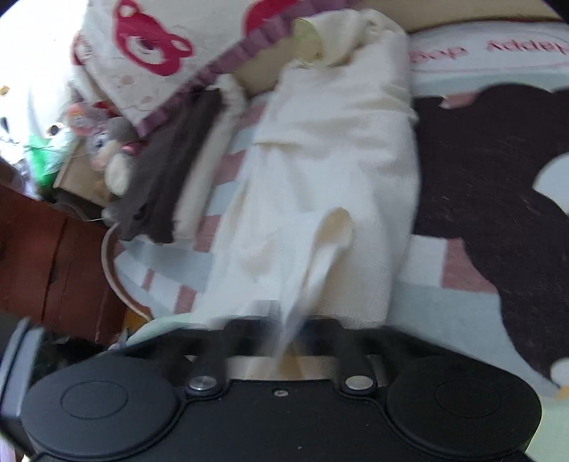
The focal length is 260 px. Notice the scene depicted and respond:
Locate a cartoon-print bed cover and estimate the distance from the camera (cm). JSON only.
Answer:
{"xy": [497, 198], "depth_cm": 14.8}

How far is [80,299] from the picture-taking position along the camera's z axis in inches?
23.19

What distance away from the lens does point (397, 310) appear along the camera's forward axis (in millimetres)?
183

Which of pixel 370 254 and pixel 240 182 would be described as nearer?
pixel 370 254

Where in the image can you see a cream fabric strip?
[312,270]

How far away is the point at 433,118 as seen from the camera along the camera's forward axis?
8.23 inches

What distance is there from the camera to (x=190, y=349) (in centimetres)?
7.5

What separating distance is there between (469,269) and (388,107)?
169mm

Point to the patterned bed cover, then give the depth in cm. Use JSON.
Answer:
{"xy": [497, 149], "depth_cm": 15.4}

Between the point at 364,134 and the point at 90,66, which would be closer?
the point at 364,134

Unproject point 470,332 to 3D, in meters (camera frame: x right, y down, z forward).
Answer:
(0.129, 0.058, 0.138)

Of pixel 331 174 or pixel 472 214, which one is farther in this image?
pixel 331 174

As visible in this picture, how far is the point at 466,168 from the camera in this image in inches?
6.84

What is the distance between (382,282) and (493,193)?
4.69 inches

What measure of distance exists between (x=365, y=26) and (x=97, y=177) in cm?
94.0

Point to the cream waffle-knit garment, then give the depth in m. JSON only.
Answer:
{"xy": [337, 149], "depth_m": 0.262}

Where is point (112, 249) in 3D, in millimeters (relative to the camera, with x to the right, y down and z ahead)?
(-473, 9, 636)

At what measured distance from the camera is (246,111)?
531 mm

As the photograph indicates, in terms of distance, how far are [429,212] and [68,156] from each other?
1061 millimetres

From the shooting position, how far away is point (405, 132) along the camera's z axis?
206 millimetres

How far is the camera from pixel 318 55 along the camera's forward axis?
27.6cm
